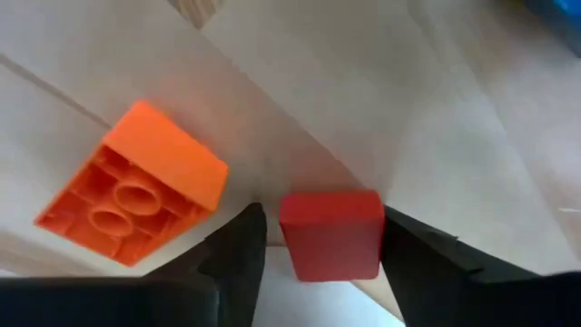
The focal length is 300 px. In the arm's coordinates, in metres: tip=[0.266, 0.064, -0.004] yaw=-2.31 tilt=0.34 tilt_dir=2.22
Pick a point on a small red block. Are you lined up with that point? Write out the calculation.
Small red block: at (331, 233)
Where the gripper would land: (324, 216)
Gap right in the picture: about 0.002 m
Gap up in the picture: about 0.002 m
Picture right, in the arm's axes = (cos(yaw), sin(yaw)) = (cos(-2.31), sin(-2.31)) = (-0.674, -0.739)
Picture up, in the arm's axes = (-sin(yaw), cos(yaw)) = (0.739, -0.674)
Move = gap right * picture right + gap up * picture up = 0.002 * (-0.674, -0.739) + 0.002 * (0.739, -0.674) = (0.000, -0.003) m
Target = tip + move = (0.266, 0.064) + (0.000, -0.003) = (0.266, 0.061) m
Distance to move = sqrt(0.000^2 + (-0.003)^2) = 0.003 m
Lined up (within 0.02 m)? 0.003 < 0.02, so yes
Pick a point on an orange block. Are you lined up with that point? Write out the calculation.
Orange block: at (132, 185)
Where the gripper would land: (324, 216)
Gap right in the picture: about -0.054 m
Gap up in the picture: about 0.029 m
Picture right, in the arm's axes = (cos(yaw), sin(yaw)) = (cos(-2.31), sin(-2.31)) = (-0.674, -0.739)
Picture up, in the arm's axes = (-sin(yaw), cos(yaw)) = (0.739, -0.674)
Move = gap right * picture right + gap up * picture up = -0.054 * (-0.674, -0.739) + 0.029 * (0.739, -0.674) = (0.058, 0.020) m
Target = tip + move = (0.266, 0.064) + (0.058, 0.020) = (0.324, 0.084) m
Distance to move = sqrt(0.058^2 + 0.020^2) = 0.061 m
Lined up (within 0.02 m)? 0.061 >= 0.02, so no
